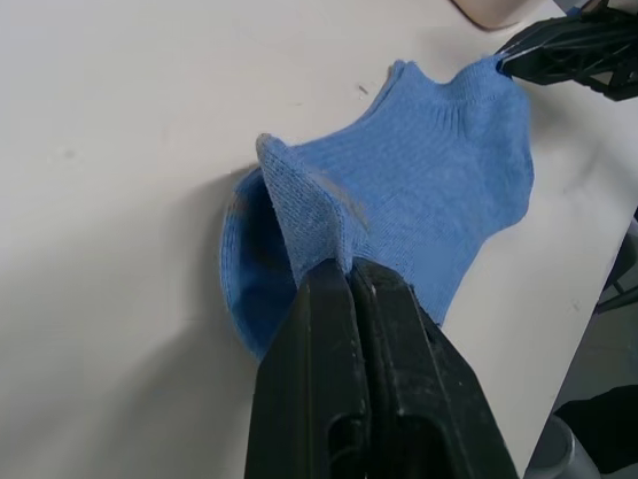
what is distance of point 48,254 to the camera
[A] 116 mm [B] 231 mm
A
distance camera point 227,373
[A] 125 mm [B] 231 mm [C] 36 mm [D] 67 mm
A
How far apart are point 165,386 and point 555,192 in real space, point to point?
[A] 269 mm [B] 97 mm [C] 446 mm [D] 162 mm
A
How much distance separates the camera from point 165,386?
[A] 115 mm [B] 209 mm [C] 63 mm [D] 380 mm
A
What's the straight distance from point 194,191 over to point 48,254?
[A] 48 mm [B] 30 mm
A
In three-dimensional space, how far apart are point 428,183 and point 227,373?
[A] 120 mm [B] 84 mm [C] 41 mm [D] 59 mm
A
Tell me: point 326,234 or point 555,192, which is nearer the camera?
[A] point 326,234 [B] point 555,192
A
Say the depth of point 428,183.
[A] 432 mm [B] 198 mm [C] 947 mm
B
